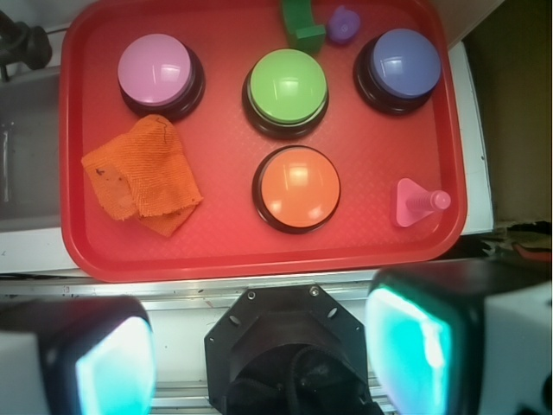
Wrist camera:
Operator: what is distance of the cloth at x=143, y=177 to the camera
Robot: 231 millimetres.
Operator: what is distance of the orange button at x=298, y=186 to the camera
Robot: 259 millimetres.
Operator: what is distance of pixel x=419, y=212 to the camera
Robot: 275 millimetres.
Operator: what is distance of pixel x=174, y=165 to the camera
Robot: 264 millimetres.
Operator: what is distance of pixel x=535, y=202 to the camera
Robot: 258 millimetres.
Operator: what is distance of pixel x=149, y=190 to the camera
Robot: 236 millimetres.
